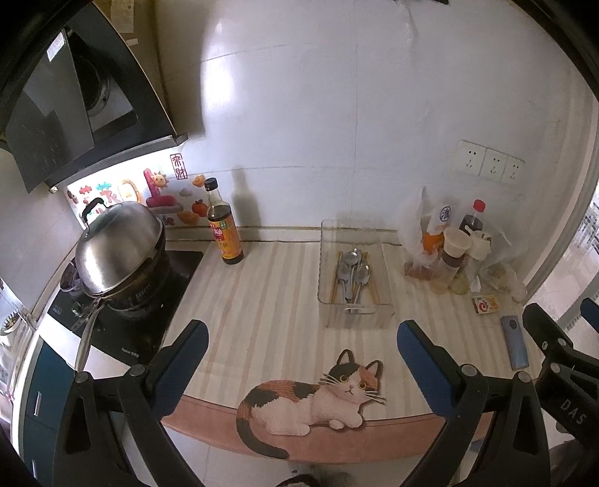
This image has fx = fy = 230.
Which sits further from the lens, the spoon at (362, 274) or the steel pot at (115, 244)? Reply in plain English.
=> Of the steel pot at (115, 244) and the spoon at (362, 274), the one sitting further away is the spoon.
